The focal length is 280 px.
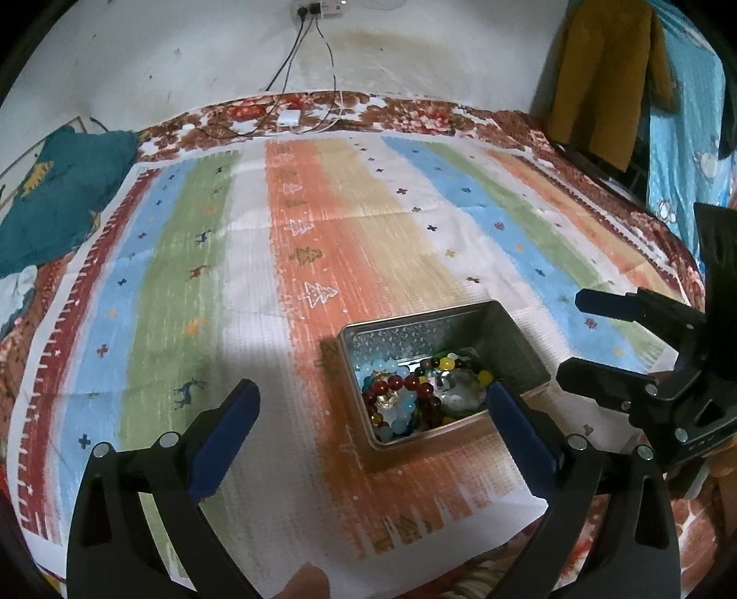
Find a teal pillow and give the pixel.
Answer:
(55,192)

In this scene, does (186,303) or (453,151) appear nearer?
(186,303)

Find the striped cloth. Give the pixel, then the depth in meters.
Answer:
(322, 221), 0.397 meters

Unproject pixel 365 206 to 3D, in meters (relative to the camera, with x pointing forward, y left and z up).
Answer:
(0.439, 0.014, 0.159)

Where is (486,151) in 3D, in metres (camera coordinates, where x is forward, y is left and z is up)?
(0.780, -0.371, 0.501)

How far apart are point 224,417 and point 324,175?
518 millimetres

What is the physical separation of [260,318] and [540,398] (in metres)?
0.29

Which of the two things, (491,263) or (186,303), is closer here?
(186,303)

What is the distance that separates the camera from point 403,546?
14.3 centimetres

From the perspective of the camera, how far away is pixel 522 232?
1.485 feet

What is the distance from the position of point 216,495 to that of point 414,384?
183 mm

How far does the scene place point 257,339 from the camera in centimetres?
25.1

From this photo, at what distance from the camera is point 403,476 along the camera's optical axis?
18.3 cm

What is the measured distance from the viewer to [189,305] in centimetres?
26.7

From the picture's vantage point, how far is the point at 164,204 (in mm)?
406

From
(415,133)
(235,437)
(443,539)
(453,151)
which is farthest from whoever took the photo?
(415,133)

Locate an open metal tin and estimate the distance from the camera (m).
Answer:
(516, 335), 0.212 m

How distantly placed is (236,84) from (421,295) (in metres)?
1.02

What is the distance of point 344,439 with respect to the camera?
20.2cm

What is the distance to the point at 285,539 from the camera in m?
0.14
